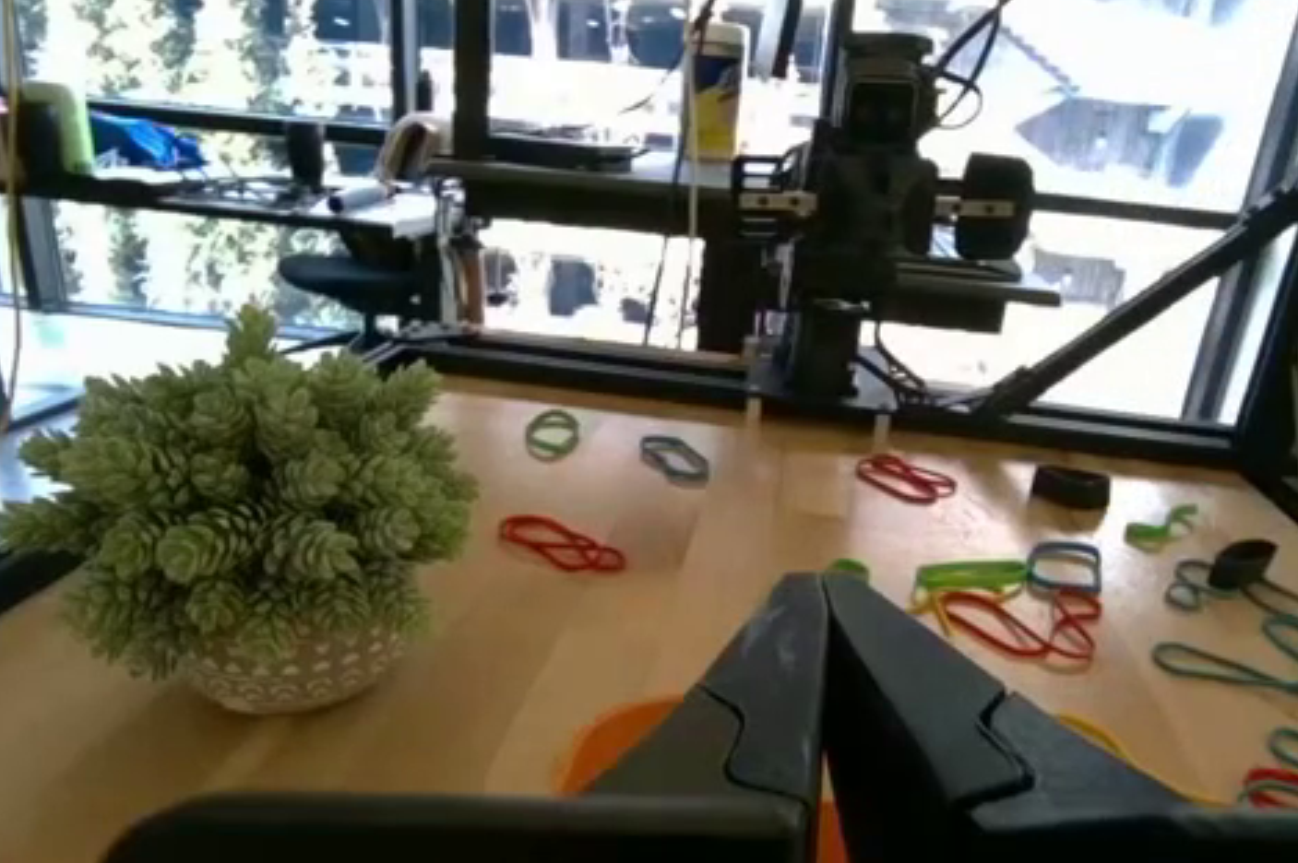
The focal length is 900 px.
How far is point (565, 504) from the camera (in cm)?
55.7
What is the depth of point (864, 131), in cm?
57.3
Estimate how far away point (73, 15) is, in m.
2.984
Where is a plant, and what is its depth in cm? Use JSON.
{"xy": [272, 490], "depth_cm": 29.8}
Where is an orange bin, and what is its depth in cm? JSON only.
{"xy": [604, 734], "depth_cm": 24.6}
